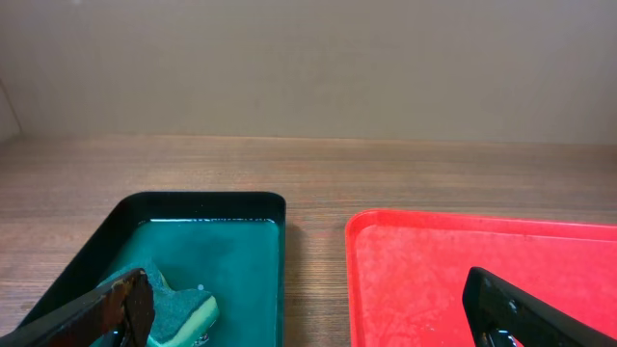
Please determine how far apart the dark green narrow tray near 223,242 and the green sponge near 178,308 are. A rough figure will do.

111 mm

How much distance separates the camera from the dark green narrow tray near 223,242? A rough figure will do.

345 mm

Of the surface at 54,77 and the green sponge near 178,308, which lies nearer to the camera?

the green sponge near 178,308

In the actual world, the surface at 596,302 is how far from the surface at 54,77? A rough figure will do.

819 mm

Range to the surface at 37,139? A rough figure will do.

566 mm

